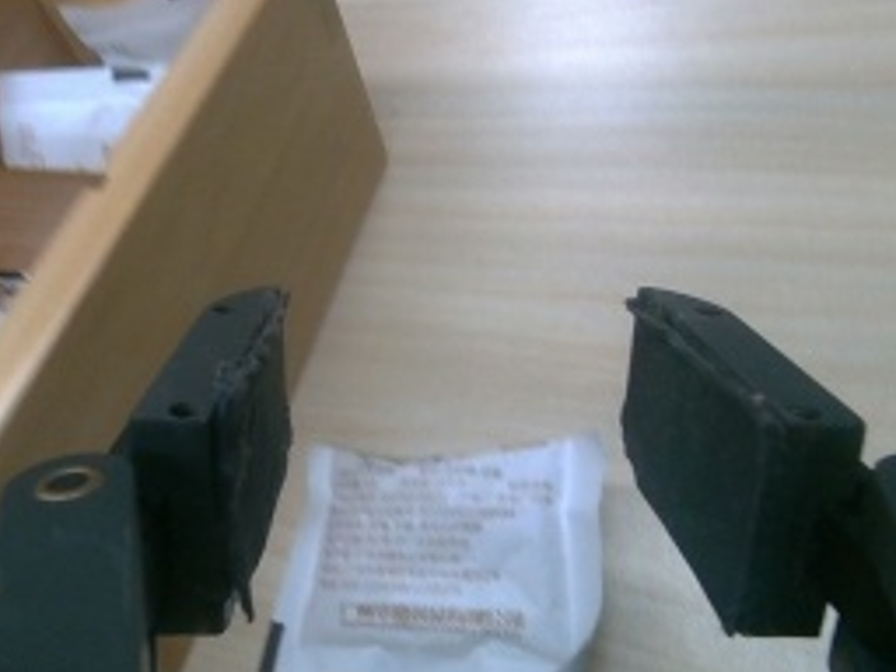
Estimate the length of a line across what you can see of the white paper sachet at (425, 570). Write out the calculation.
Actual size ~ 6.4 cm
Opposite edges: (287, 567), (599, 575)
Apparent size = sqrt((599 - 287)**2 + (575 - 567)**2) = 312 px
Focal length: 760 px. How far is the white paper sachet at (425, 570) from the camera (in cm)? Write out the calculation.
Distance from the camera = focal length * actual size / apparent size = 760 * 6.4 / 312 = 15.6 cm
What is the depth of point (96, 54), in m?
0.205
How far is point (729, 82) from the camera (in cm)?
21.7
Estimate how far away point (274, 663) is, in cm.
15.2
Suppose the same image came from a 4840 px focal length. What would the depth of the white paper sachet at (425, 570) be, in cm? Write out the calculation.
Distance from the camera = focal length * actual size / apparent size = 4840 * 6.4 / 312 = 99.3 cm
